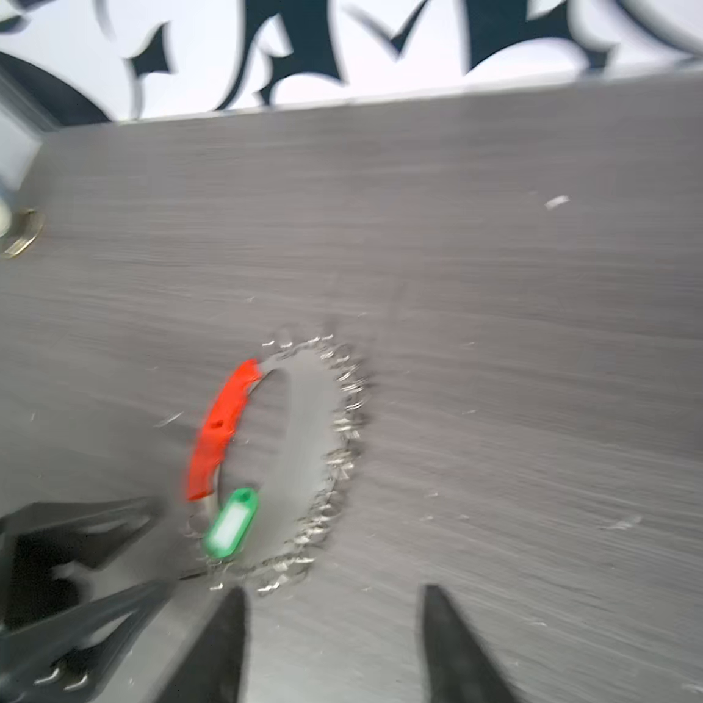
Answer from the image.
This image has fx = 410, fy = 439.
Would a 0.08 m advance of the TCP along its approach vector fall short of the green tag near [229, 527]? Write 1 for yes and 0 for no.
1
Which way is the green tag near [229, 527] from the gripper, left or right?
left
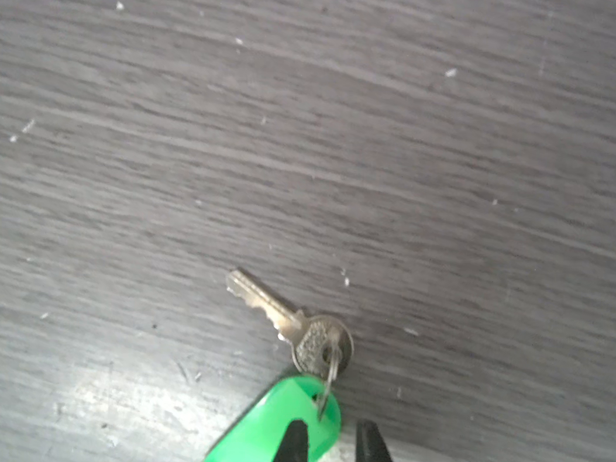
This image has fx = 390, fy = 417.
Which way is the green tag near [238, 459] from the gripper, left or right?
left
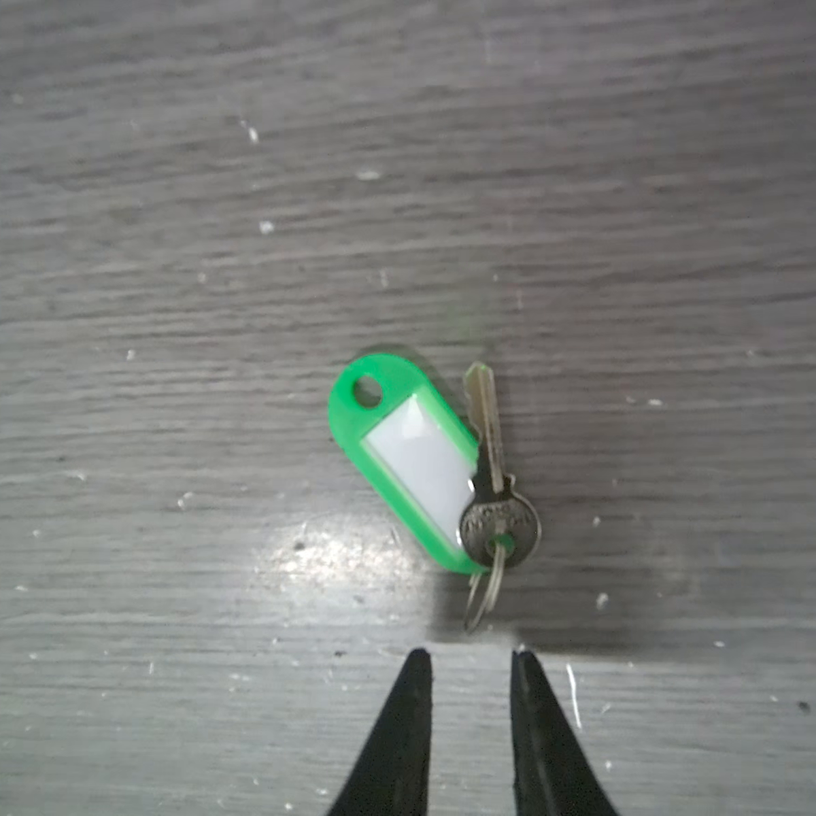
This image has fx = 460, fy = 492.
Which way is the green tag near [395, 426] from the gripper, left or right?
left
